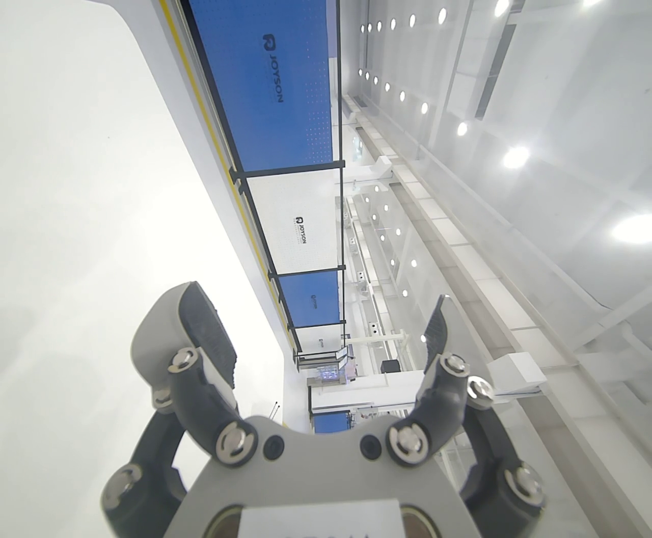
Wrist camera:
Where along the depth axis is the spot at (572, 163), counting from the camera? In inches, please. 96.2 inches.
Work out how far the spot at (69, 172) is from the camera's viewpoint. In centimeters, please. 19.6 centimeters.
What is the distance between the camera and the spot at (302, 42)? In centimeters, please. 165.4 centimeters.
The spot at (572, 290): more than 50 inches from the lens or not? Yes.
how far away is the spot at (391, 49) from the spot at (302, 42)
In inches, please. 206.6 inches.
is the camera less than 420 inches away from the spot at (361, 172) Yes.
